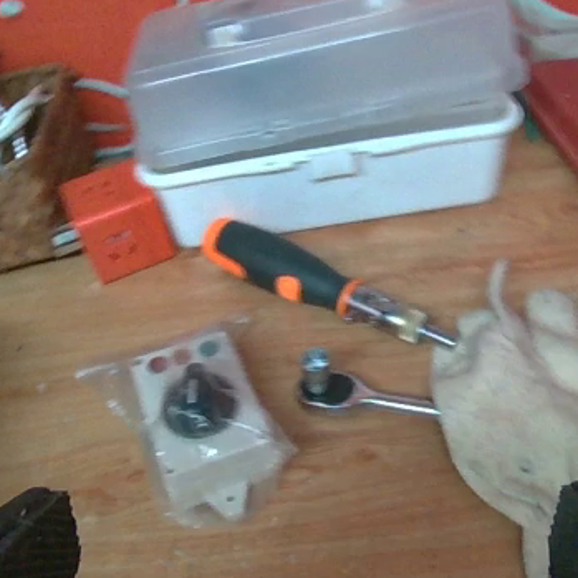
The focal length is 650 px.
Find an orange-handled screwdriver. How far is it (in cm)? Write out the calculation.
Pixel: (252, 254)
Edge pixels: (206, 232), (454, 345)
Span in the image = √((454 − 206)² + (345 − 232)²) = 273 px
Real span ≈ 18.4 cm
Distance from the camera = focal length × real span ÷ span in the image = 650 × 18.4 ÷ 273 = 43.8 cm
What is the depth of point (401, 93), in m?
0.417
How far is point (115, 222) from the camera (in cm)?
44.2
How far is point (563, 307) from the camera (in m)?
0.397
